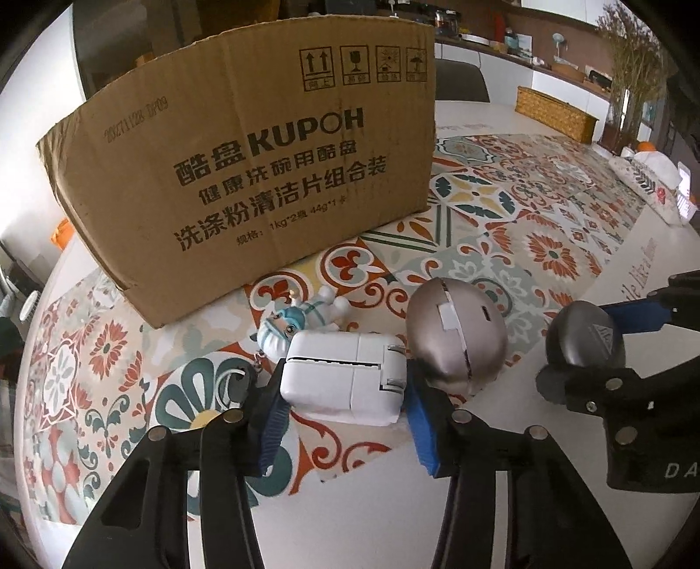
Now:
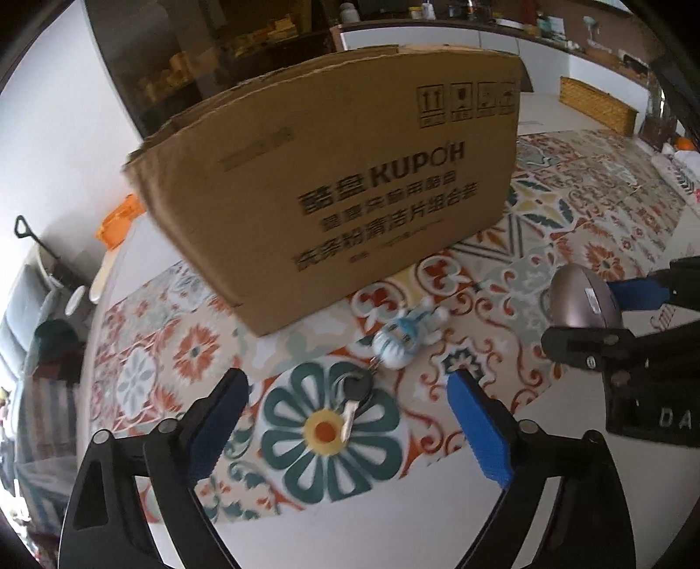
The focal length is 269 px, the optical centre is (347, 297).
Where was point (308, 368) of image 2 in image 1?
[199, 364]
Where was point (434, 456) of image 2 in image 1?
[329, 472]
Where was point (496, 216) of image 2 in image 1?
[419, 203]
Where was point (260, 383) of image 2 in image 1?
[156, 380]
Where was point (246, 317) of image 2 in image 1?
[137, 304]
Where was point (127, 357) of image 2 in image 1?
[55, 355]
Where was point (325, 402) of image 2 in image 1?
[212, 402]
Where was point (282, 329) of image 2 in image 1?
[179, 322]
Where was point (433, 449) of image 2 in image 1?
[327, 463]
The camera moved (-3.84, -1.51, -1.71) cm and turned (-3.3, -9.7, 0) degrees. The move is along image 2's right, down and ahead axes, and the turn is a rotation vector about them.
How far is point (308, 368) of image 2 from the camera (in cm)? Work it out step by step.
Match in image 1: (199, 364)
Lens distortion: too large to triangulate
Depth ≈ 17.3 cm
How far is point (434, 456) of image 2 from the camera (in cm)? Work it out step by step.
Match in image 1: (329, 472)
Lens distortion: too large to triangulate
Depth ≈ 12.5 cm
